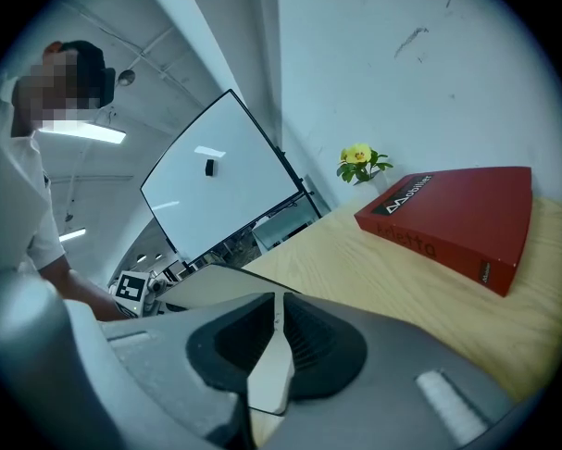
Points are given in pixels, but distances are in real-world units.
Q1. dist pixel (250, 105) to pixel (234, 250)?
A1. 426 cm

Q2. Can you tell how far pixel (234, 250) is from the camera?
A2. 444 cm

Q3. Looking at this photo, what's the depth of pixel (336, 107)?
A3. 34 cm

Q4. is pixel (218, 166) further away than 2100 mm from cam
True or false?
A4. false

